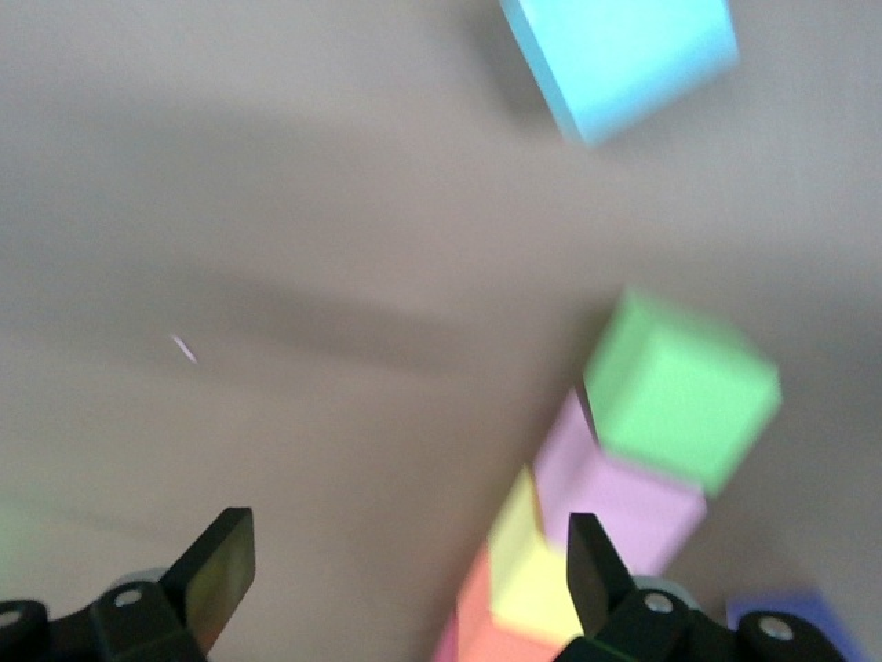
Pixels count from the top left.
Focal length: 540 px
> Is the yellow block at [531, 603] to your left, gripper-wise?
No.
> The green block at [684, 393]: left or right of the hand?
right
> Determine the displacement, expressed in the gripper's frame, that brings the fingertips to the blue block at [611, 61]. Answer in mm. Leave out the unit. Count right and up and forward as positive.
[+68, +156, +36]
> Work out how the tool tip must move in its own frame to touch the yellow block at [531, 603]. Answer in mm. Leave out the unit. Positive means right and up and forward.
[+59, -100, +128]
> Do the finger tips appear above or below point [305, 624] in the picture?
Above.
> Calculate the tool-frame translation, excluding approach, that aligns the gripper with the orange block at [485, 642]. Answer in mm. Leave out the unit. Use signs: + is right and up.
[+34, -132]
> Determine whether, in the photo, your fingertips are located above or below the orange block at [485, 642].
Above.
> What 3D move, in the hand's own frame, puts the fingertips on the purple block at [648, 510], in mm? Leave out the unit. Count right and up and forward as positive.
[+107, -28, +86]
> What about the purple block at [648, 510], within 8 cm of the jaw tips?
No.
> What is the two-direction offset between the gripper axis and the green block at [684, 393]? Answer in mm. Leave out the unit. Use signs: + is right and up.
[+114, +32]
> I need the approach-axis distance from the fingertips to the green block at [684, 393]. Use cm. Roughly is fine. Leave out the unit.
7
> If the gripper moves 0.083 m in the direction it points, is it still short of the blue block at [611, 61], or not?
No.
